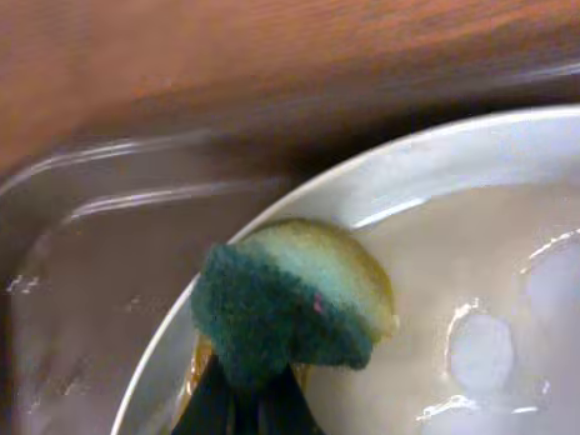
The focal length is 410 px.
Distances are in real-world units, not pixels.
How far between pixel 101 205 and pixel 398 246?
81 millimetres

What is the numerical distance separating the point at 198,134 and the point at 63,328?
6.8 centimetres

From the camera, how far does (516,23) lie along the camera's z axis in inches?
4.15

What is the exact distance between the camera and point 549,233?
90mm

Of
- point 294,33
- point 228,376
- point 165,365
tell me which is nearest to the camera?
point 228,376

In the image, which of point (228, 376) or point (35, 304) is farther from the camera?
point (35, 304)

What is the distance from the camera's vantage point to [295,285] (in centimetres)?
7.7

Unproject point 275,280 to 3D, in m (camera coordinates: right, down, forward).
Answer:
(-0.003, 0.012, 0.075)

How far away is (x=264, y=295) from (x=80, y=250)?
2.69 inches

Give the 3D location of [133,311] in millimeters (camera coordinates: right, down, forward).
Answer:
(-44, 26, 110)

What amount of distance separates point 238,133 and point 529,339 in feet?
0.269

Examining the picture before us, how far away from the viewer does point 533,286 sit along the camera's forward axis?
9.1cm

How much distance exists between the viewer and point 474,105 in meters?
0.100

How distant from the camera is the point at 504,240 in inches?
3.60

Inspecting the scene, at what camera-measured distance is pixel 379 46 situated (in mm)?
109

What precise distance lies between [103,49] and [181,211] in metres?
0.057

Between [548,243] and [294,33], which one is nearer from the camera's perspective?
[548,243]

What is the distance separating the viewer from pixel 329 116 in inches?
4.00

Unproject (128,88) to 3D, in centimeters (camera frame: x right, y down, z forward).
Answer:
(-4.8, -3.9, 11.7)

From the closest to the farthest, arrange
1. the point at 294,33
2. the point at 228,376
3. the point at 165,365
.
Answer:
the point at 228,376 → the point at 165,365 → the point at 294,33

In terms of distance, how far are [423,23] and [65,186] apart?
0.107 metres

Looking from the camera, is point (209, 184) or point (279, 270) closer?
point (279, 270)

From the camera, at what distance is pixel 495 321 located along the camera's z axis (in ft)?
0.303
